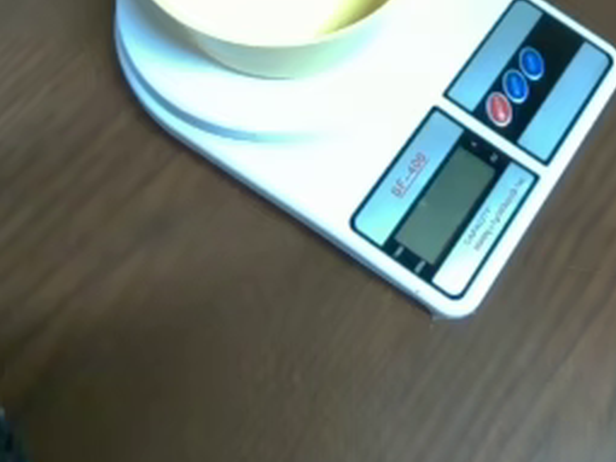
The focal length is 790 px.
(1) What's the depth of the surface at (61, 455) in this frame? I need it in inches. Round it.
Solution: Around 13 inches
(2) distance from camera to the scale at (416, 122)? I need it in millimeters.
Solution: Around 337 millimeters
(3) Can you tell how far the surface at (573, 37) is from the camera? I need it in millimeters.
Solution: Around 351 millimeters
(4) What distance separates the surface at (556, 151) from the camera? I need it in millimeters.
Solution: Around 335 millimeters
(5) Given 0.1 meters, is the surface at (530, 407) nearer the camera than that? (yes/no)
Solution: No
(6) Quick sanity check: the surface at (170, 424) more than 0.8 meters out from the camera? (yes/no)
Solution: No
